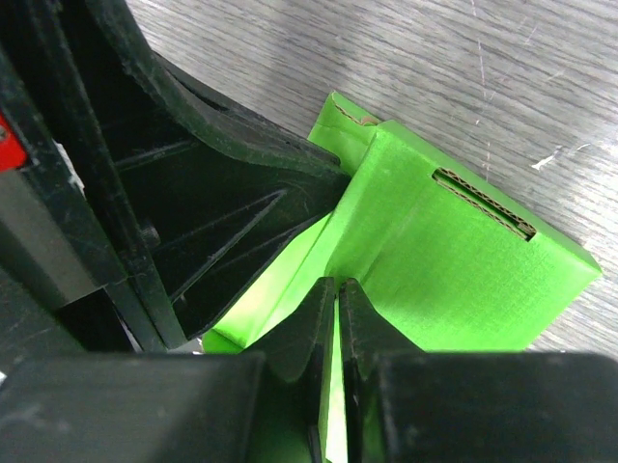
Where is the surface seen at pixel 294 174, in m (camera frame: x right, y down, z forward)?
(-0.004, -0.017, 0.121)

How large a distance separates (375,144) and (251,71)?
0.064 meters

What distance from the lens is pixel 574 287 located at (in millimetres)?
117

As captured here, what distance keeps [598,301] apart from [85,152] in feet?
0.520

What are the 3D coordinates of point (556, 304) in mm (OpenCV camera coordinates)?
(75, 22, 120)

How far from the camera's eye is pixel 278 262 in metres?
0.168

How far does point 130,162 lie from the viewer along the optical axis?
0.251 feet

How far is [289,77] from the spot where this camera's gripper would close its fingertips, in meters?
0.080

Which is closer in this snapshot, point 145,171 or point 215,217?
point 145,171

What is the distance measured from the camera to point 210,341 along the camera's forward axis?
7.56 inches

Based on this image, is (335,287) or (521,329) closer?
(521,329)

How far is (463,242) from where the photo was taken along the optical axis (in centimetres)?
12.5

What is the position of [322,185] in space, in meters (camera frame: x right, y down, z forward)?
(0.004, -0.015, 0.135)

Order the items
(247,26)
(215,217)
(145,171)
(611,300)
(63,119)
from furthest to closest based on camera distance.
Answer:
(247,26) → (611,300) → (215,217) → (145,171) → (63,119)

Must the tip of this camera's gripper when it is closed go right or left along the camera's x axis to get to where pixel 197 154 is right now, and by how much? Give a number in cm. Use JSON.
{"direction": "left", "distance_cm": 3.3}

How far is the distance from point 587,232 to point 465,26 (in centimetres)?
8.0

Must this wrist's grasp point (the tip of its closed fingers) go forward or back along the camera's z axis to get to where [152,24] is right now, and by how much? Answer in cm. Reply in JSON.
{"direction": "forward", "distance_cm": 2.3}

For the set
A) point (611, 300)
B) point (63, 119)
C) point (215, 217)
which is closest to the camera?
point (63, 119)

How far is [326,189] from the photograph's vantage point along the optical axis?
13.8 centimetres

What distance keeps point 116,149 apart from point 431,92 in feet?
0.346

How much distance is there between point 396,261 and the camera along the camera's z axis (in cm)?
13.6

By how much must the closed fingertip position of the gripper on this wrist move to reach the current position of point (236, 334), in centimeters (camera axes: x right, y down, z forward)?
(-4.2, 2.7, 4.3)

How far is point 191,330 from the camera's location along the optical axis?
119 millimetres

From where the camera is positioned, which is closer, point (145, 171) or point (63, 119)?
point (63, 119)

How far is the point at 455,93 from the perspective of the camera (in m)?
0.138

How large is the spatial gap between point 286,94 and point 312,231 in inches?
2.10
